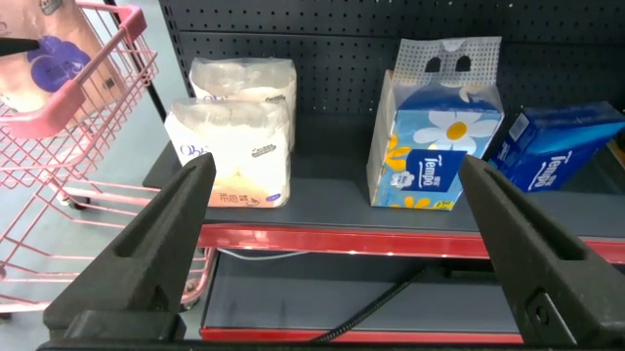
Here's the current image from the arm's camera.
Estimate depth: the blue box located at (x=552, y=146). Use a full sentence.
From the lens, the blue box located at (x=552, y=146) is about 47 cm away.
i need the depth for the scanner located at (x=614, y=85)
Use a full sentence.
I don't see the scanner anywhere in the frame.
I want to know how far the point at (x=222, y=280) is from the camera. Use a full sentence.
The camera sees the point at (x=222, y=280) at a depth of 85 cm.
